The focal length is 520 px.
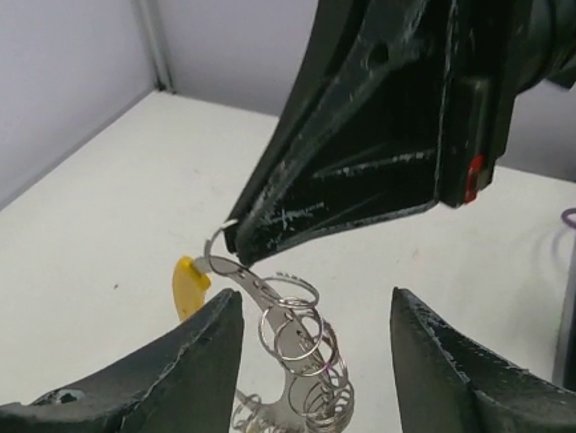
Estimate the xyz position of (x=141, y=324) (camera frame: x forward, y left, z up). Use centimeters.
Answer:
(56.0, 15.5, -11.5)

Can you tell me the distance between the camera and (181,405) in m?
0.08

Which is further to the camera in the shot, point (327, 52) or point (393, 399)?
point (393, 399)

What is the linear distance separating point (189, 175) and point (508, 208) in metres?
0.43

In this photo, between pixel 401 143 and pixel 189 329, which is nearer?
pixel 189 329

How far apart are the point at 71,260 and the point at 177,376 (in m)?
0.60

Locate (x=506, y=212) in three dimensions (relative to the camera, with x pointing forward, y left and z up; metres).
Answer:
(0.638, -0.273, 0.005)

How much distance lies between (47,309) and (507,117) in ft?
1.79

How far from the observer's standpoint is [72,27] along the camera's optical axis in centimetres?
78.6

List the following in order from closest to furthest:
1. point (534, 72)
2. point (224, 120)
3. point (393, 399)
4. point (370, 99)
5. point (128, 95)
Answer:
point (370, 99)
point (534, 72)
point (393, 399)
point (224, 120)
point (128, 95)

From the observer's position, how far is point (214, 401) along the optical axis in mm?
108

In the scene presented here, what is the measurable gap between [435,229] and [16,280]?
49.9 centimetres

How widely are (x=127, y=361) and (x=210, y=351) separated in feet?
0.06

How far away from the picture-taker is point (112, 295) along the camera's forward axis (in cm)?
59.4

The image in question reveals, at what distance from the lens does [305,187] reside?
181 mm

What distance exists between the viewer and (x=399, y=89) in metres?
0.18

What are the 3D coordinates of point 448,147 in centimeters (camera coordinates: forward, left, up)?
(18.9, -5.9, 2.5)

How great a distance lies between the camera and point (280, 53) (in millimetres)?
834

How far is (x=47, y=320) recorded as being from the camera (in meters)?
0.57

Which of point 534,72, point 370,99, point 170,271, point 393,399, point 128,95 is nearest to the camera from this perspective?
point 370,99

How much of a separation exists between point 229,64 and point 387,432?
0.66m

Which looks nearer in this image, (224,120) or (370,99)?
(370,99)

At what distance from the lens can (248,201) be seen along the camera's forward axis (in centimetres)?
18.2
